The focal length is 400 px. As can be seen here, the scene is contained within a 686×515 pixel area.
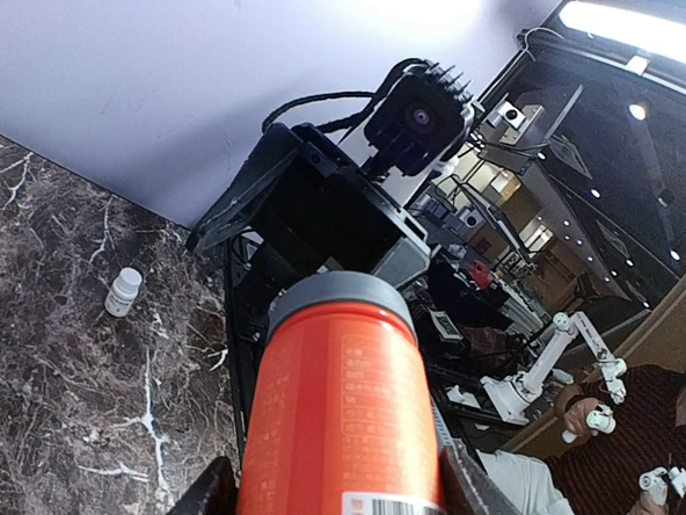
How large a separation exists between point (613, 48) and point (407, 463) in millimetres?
718

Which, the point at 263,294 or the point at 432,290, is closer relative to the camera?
the point at 263,294

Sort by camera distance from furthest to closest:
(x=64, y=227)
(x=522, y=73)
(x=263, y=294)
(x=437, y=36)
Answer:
(x=522, y=73) > (x=437, y=36) > (x=263, y=294) > (x=64, y=227)

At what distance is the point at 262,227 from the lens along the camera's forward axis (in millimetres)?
234

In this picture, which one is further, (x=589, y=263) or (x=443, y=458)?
(x=589, y=263)

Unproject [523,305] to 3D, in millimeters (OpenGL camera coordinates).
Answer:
(2143, -564, -4381)

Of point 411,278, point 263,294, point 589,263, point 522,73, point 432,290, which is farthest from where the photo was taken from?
point 589,263

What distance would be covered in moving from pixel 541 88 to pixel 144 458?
934 millimetres

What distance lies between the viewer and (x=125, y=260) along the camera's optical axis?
0.52 m

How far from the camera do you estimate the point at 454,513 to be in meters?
0.08

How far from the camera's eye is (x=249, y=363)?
545 millimetres

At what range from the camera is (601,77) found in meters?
0.54

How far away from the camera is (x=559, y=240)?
202.73 inches

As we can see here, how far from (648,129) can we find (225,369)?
14.375 ft

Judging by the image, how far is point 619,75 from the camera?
501mm

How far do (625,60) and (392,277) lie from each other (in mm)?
623

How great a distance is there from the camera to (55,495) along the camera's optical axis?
229 mm

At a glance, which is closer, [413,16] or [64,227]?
[64,227]

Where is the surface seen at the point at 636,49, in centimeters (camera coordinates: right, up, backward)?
(46.6, 32.9, -45.0)

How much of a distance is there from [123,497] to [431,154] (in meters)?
0.37

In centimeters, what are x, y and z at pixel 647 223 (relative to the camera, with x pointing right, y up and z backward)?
(379.8, 43.7, -395.2)

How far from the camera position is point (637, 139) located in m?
3.26

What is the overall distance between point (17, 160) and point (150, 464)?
1.703 feet
